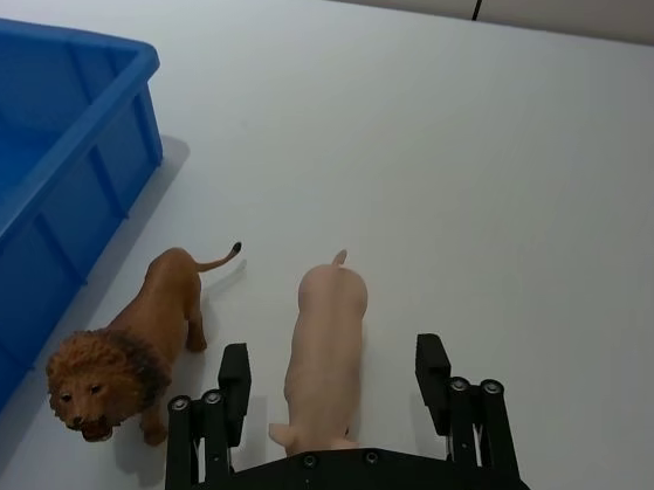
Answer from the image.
Let me know the depth of the pale pink pig doll at (332,299).
7.3 inches

Verify: pixel (419,96) has smaller depth from the camera than pixel (73,317). Write 1 for yes and 0 for no.
0

Pixel (319,395) or pixel (87,140), farther from camera?
pixel (87,140)

For this image, determine the depth of pixel (233,119).
13.0 inches

Could you estimate how far pixel (166,220) is from the camera?
10.5 inches

What's the spatial distance between pixel (73,317) and the pale pink pig doll at (332,299)?
5.3 inches

Can you tell if pixel (324,142) is more than 6 inches away from the camera? Write 1 for yes and 0 for no.
1

